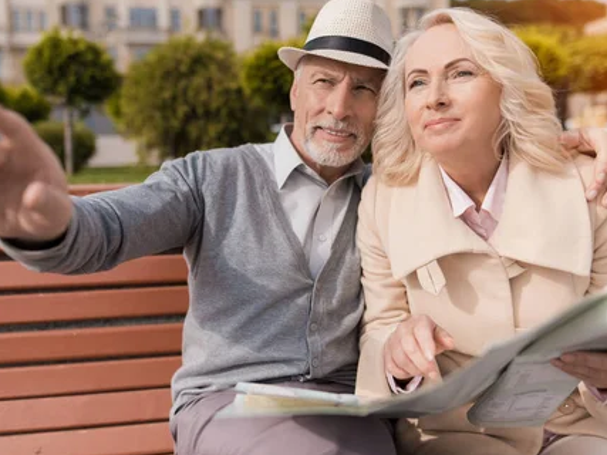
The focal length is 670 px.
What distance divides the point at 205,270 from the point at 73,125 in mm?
17187

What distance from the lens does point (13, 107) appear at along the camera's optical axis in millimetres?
17976

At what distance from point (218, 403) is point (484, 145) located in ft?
3.06

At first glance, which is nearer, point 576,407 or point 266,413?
point 266,413

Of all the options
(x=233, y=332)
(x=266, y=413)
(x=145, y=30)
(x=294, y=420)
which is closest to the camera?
(x=266, y=413)

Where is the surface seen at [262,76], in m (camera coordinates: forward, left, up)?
(13.87, 0.86, 3.14)

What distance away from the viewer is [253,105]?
45.6 feet

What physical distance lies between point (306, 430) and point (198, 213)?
700 mm

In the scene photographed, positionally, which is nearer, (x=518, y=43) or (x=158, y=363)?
(x=518, y=43)

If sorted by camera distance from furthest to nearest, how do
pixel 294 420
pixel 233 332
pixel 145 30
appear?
pixel 145 30, pixel 233 332, pixel 294 420

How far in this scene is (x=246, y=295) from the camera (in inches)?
71.7

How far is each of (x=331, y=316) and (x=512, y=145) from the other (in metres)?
0.65

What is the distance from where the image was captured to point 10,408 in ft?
6.60

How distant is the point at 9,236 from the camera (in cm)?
123

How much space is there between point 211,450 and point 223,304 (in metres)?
0.41

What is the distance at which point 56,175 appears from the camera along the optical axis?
3.97ft

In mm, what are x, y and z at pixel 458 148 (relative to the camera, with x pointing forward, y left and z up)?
(1617, -374, 191)

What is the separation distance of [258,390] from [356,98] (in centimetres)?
110

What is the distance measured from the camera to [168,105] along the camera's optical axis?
1302cm

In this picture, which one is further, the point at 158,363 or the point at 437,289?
the point at 158,363

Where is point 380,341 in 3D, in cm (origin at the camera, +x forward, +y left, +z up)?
(166, -19, -28)

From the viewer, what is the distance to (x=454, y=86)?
5.33 ft

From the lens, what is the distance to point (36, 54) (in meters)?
16.5
